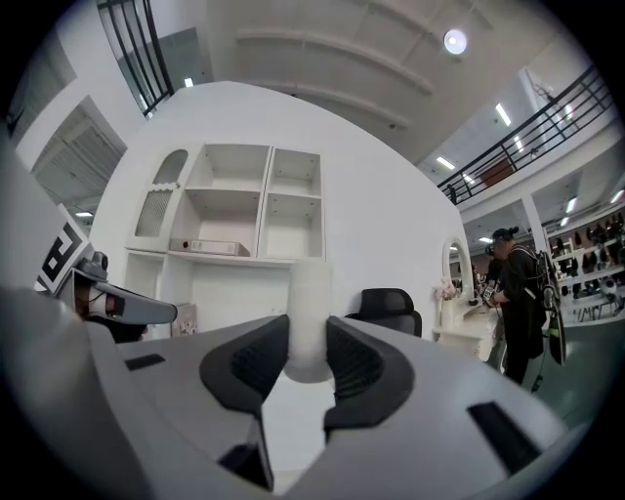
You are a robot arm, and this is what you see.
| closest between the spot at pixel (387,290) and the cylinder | The cylinder |
